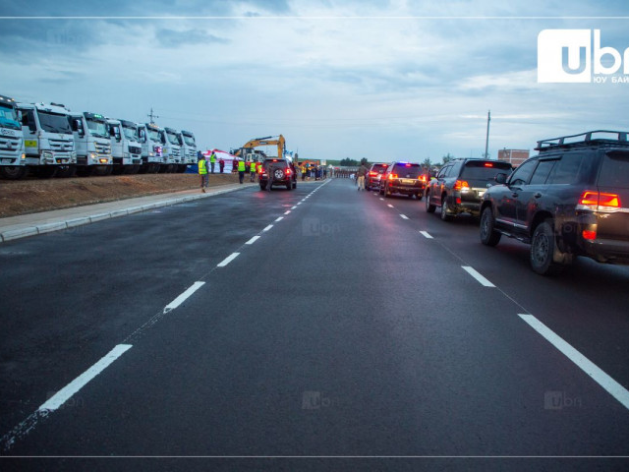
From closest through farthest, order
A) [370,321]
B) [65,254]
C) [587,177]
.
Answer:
1. [370,321]
2. [587,177]
3. [65,254]

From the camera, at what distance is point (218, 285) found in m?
7.48

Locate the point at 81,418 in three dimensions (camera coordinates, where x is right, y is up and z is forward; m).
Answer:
(-1.55, -1.21, 3.52)

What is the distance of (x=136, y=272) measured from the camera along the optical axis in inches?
327

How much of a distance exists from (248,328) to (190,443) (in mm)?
2271

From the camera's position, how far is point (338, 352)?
4.77m

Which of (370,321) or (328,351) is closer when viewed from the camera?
(328,351)

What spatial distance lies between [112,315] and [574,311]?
543 cm

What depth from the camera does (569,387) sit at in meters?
4.09

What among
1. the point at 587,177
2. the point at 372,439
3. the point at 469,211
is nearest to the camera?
the point at 372,439

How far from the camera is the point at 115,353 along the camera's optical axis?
15.5 ft

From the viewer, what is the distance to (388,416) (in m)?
3.58

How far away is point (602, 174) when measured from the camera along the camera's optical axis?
7.35 metres

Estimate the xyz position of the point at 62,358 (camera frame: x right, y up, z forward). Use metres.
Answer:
(-2.19, -1.06, 4.61)

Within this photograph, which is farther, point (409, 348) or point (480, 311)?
point (480, 311)

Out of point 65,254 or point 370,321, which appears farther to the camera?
point 65,254

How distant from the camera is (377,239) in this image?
41.2 ft

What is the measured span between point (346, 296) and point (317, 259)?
2.91m

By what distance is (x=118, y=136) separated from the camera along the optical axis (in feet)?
108

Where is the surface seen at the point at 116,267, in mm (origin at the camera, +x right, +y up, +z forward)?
(-3249, -525, 8681)

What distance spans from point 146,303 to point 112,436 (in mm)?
3319

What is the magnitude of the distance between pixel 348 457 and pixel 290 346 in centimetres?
188

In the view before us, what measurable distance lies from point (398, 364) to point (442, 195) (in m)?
13.2
